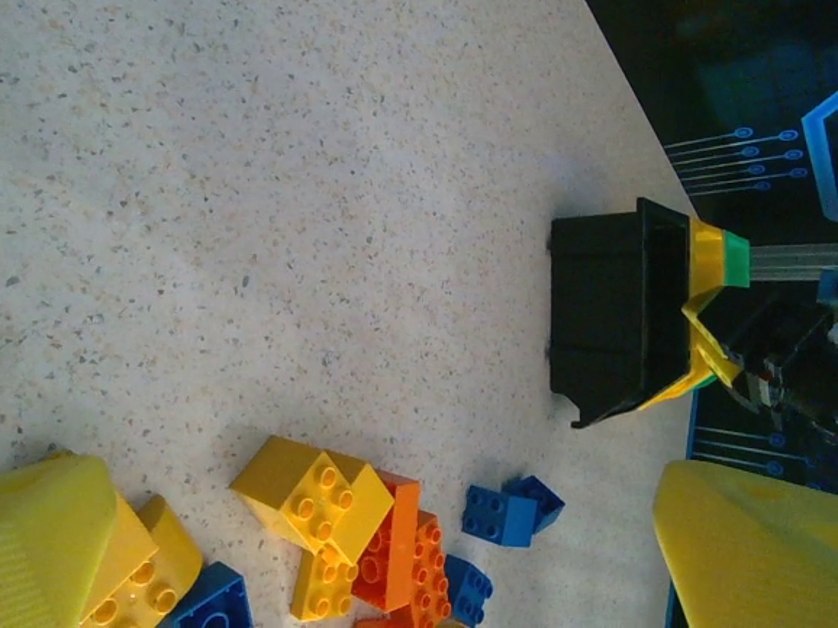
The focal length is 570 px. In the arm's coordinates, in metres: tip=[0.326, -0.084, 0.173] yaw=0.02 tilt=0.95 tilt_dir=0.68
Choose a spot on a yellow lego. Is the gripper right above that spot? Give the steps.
Yellow lego: at (295, 489)
Where the gripper would land: (51, 387)
Error right in the picture: about 0.082 m
Error up in the picture: about -0.047 m
Picture right, in the arm's axes = (cos(yaw), sin(yaw)) = (cos(0.02), sin(0.02)) = (1.000, 0.020)
Picture up, in the arm's axes = (-sin(yaw), cos(yaw)) = (-0.020, 1.000)
Move = error right * picture right + error up * picture up = 0.082 * (1.000, 0.020) + (-0.047) * (-0.020, 1.000) = (0.083, -0.045) m
Target = tip + move = (0.326, -0.084) + (0.083, -0.045) = (0.409, -0.129) m
Distance to move = sqrt(0.083^2 + (-0.045)^2) = 0.094 m
Lined up (within 0.02 m)? 0.094 >= 0.02, so no
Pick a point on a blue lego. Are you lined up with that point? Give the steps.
Blue lego: at (215, 602)
Where the gripper would land: (51, 387)
Error right in the picture: about 0.058 m
Error up in the picture: about -0.091 m
Picture right, in the arm's axes = (cos(yaw), sin(yaw)) = (cos(0.02), sin(0.02)) = (1.000, 0.020)
Picture up, in the arm's axes = (-sin(yaw), cos(yaw)) = (-0.020, 1.000)
Move = error right * picture right + error up * picture up = 0.058 * (1.000, 0.020) + (-0.091) * (-0.020, 1.000) = (0.060, -0.090) m
Target = tip + move = (0.326, -0.084) + (0.060, -0.090) = (0.386, -0.174) m
Distance to move = sqrt(0.060^2 + (-0.090)^2) = 0.108 m
Lined up (within 0.02 m)? 0.108 >= 0.02, so no
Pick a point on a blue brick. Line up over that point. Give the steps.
Blue brick: at (498, 518)
Where the gripper would land: (51, 387)
Error right in the picture: about 0.259 m
Error up in the picture: about -0.108 m
Picture right, in the arm's axes = (cos(yaw), sin(yaw)) = (cos(0.02), sin(0.02)) = (1.000, 0.020)
Picture up, in the arm's axes = (-sin(yaw), cos(yaw)) = (-0.020, 1.000)
Move = error right * picture right + error up * picture up = 0.259 * (1.000, 0.020) + (-0.108) * (-0.020, 1.000) = (0.261, -0.103) m
Target = tip + move = (0.326, -0.084) + (0.261, -0.103) = (0.587, -0.187) m
Distance to move = sqrt(0.261^2 + (-0.103)^2) = 0.281 m
Already lined up (within 0.02 m)? 0.281 >= 0.02, so no
